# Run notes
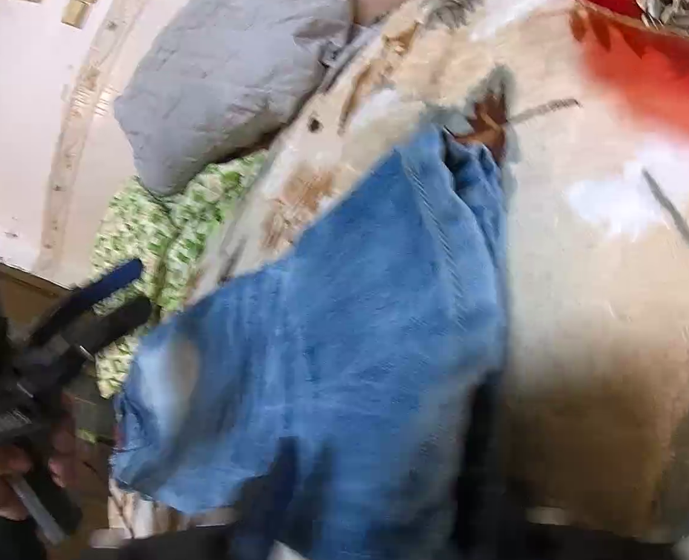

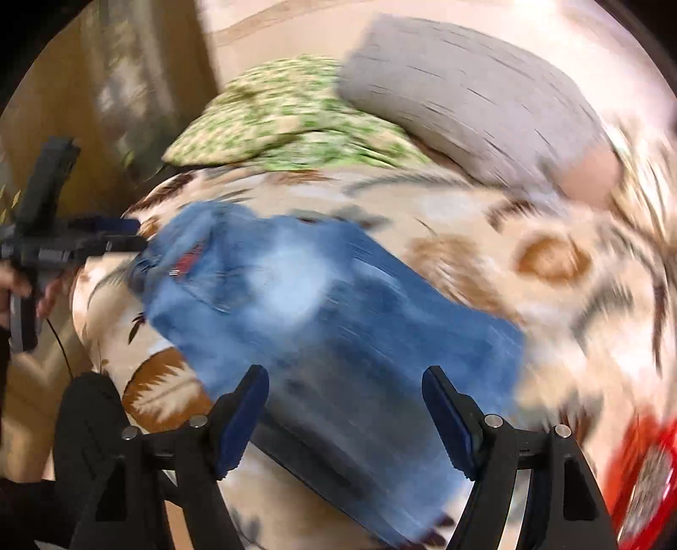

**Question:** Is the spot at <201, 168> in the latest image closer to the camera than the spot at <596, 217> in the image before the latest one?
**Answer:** no

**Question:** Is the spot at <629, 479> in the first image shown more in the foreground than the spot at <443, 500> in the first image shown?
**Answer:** yes

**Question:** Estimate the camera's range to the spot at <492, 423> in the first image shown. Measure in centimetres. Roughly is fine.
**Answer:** 10 centimeters

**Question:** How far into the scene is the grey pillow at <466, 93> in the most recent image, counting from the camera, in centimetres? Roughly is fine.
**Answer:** 32 centimeters

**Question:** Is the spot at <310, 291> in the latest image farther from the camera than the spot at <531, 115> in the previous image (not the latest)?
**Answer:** yes

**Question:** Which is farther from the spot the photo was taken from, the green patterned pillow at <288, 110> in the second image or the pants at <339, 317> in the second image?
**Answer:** the green patterned pillow

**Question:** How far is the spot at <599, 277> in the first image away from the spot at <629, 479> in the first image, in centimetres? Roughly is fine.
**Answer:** 6 centimeters

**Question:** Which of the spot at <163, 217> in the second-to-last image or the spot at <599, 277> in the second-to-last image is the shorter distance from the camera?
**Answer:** the spot at <599, 277> in the second-to-last image

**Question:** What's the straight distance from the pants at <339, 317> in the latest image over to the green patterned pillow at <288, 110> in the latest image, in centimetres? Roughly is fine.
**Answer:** 47 centimeters

